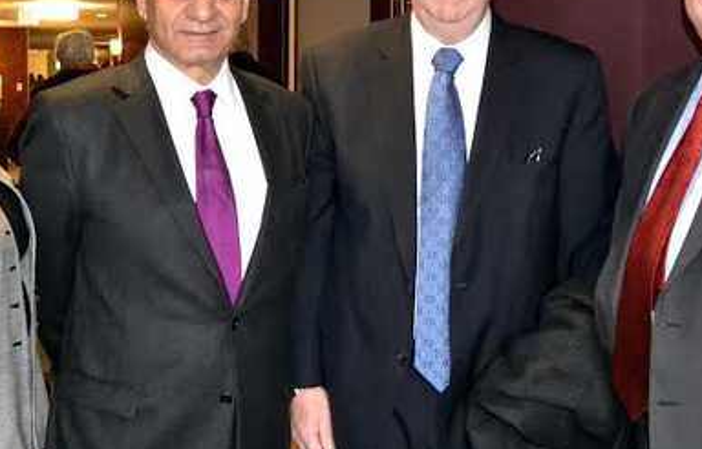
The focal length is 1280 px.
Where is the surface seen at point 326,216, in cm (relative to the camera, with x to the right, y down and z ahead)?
(-5, -2, 255)

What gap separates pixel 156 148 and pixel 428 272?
57cm

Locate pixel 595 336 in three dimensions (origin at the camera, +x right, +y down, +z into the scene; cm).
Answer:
(45, 21, 238)

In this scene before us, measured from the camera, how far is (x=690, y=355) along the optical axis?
213 cm

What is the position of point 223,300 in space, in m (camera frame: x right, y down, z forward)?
(-0.24, 0.14, 2.37)

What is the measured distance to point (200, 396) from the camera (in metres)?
2.39

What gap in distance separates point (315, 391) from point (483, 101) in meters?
0.67

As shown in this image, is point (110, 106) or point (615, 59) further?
point (615, 59)

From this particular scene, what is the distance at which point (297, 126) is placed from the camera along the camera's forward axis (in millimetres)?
2576

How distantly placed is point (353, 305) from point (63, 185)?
0.61 meters

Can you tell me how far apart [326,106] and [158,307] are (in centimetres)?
55

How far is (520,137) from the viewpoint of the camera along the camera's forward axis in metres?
2.44

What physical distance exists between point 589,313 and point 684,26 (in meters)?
0.76

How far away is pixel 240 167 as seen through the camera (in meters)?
2.48

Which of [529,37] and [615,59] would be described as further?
[615,59]

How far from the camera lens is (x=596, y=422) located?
238cm

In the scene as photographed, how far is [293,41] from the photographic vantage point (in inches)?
448

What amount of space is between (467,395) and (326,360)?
1.00 ft

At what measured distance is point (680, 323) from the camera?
2.14m

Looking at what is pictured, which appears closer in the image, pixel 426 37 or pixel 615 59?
pixel 426 37

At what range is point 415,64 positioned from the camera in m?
2.55
